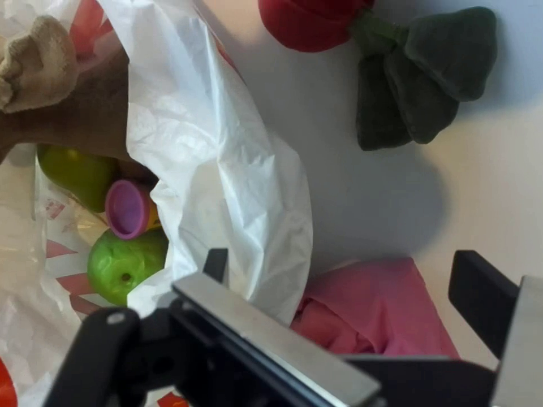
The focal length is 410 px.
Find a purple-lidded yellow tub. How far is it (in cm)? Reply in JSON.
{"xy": [126, 210], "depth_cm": 35.4}
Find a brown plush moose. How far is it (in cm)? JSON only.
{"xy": [58, 127], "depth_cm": 26.9}
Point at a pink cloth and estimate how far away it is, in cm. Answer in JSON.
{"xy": [380, 306], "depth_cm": 35.8}
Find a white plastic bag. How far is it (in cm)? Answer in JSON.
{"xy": [216, 147], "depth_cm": 21.5}
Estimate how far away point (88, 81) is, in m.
0.272
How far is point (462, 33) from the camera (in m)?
0.294
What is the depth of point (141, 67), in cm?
23.5
